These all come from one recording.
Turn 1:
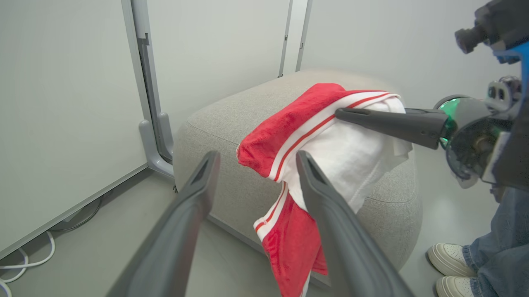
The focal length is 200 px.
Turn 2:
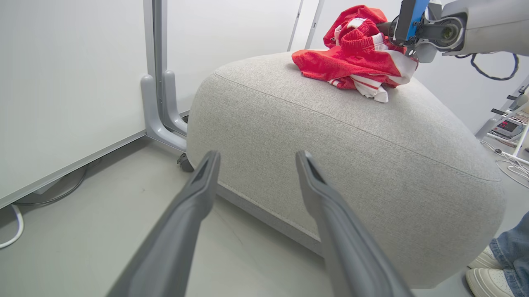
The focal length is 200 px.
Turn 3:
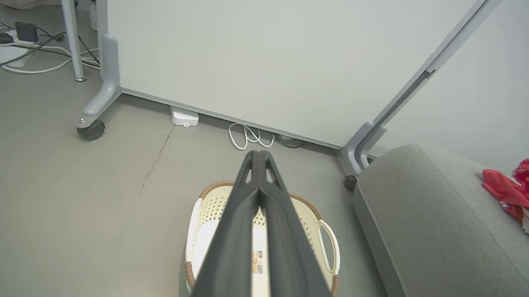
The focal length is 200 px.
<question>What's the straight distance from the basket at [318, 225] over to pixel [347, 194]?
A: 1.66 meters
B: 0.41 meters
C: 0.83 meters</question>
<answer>B</answer>
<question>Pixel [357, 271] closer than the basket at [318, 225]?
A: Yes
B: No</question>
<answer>B</answer>
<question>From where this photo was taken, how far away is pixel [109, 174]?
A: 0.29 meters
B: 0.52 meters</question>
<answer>B</answer>
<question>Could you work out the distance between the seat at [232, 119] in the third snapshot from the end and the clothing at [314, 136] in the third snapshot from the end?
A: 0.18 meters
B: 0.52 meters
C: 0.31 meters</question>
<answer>C</answer>
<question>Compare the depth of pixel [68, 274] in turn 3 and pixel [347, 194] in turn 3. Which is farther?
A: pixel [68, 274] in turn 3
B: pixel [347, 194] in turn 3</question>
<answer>B</answer>
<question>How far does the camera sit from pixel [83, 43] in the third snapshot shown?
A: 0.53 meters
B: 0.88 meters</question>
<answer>B</answer>
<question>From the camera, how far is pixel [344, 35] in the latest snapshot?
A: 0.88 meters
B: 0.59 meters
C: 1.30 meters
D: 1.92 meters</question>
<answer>B</answer>
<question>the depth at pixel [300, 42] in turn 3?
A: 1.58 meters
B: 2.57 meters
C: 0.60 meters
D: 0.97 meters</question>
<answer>C</answer>
